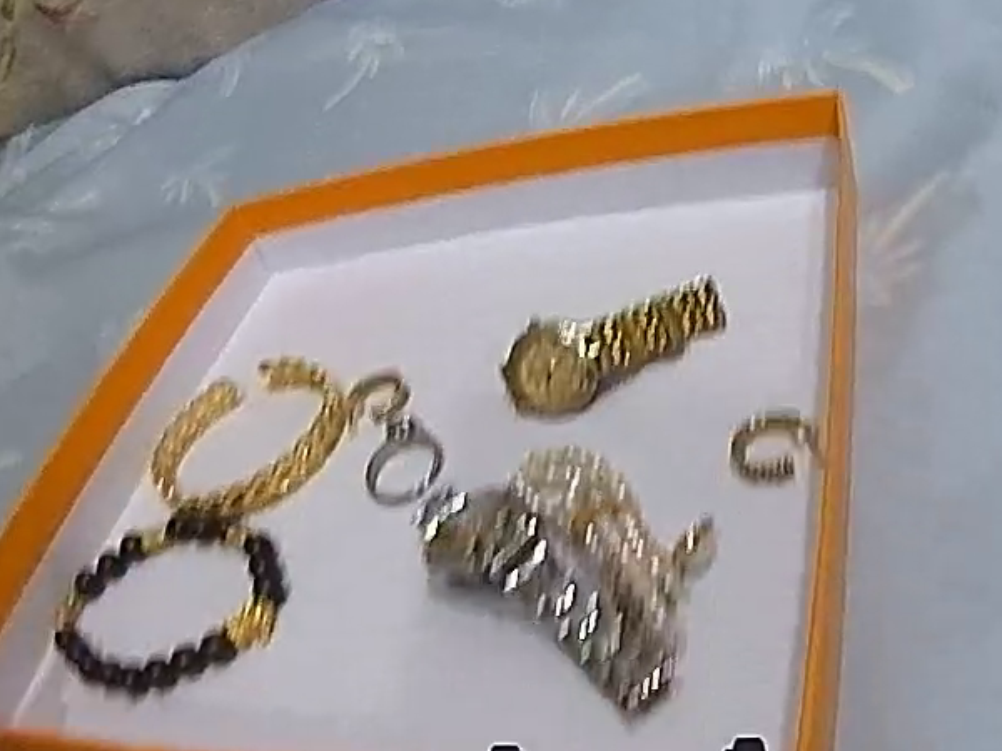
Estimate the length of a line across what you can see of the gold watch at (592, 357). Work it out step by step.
Real size ≈ 5.6 cm
Opposite edges: (503, 380), (725, 324)
Apparent size = √((725 − 503)² + (380 − 324)²) = 229 px
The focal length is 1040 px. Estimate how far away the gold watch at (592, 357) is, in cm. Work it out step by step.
Depth = focal length × real size ÷ apparent size = 1040 × 5.6 ÷ 229 = 25.4 cm
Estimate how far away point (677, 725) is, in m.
0.184
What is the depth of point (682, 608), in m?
0.199
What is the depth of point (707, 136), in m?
0.278
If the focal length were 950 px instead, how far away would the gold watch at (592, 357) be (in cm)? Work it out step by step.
Depth = focal length × real size ÷ apparent size = 950 × 5.6 ÷ 229 = 23.2 cm
